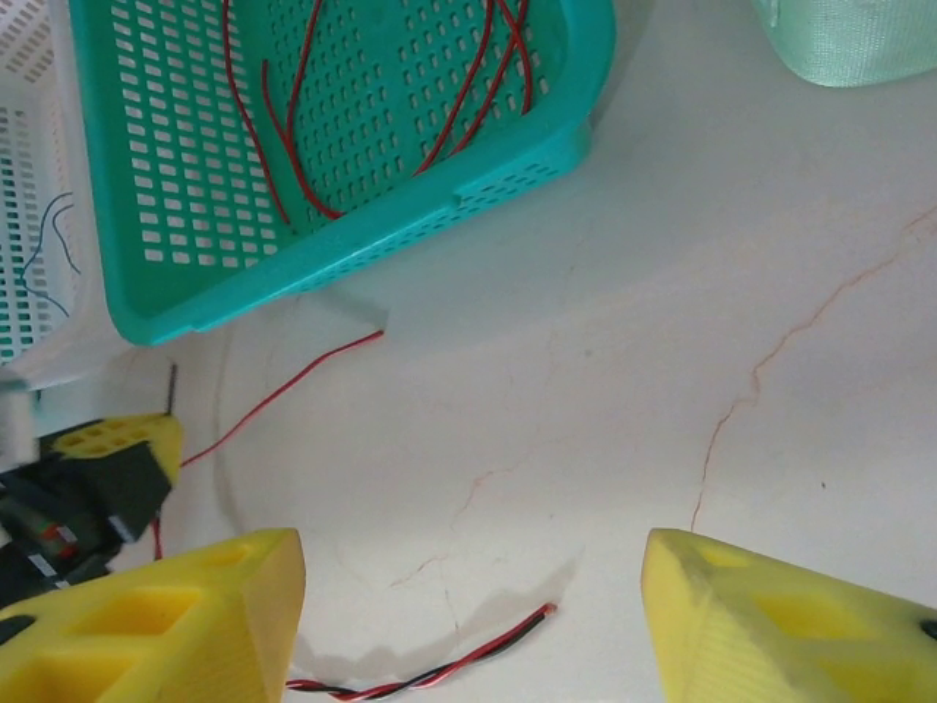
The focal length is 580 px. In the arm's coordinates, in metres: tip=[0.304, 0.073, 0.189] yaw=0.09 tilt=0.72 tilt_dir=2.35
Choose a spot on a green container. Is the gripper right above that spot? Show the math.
Green container: pixel (857, 35)
Spot straight below the gripper: (675, 454)
Offset right in the image ≈ 0.068 m
Offset up in the image ≈ 0.142 m
Image right, in the arm's axes = (cos(yaw), sin(yaw)) = (cos(0.09), sin(0.09)) = (0.996, 0.090)
Image up, in the arm's axes = (-sin(yaw), cos(yaw)) = (-0.090, 0.996)
Move = offset right × image right + offset up × image up = 0.068 × (0.996, 0.090) + 0.142 × (-0.090, 0.996) = (0.055, 0.148) m
Goal = tip + move = (0.304, 0.073) + (0.055, 0.148) = (0.359, 0.221) m
Length of the move = √(0.055² + 0.148²) = 0.158 m
Lined up (within 0.02 m)? 0.158 ≥ 0.02, so no
